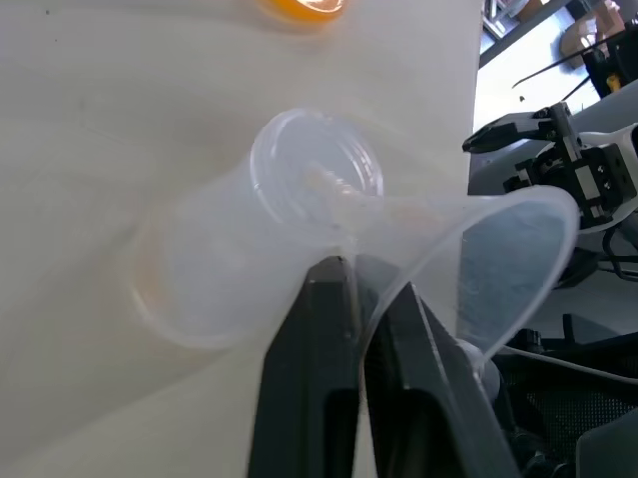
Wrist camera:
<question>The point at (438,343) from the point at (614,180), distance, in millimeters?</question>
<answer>325 mm.</answer>
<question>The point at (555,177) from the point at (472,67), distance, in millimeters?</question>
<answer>232 mm.</answer>
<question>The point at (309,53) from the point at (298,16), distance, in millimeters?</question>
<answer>33 mm.</answer>
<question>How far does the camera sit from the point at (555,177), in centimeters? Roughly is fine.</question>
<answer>32 cm.</answer>
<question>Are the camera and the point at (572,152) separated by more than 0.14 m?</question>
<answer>Yes.</answer>
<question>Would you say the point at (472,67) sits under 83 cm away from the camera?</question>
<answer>Yes.</answer>
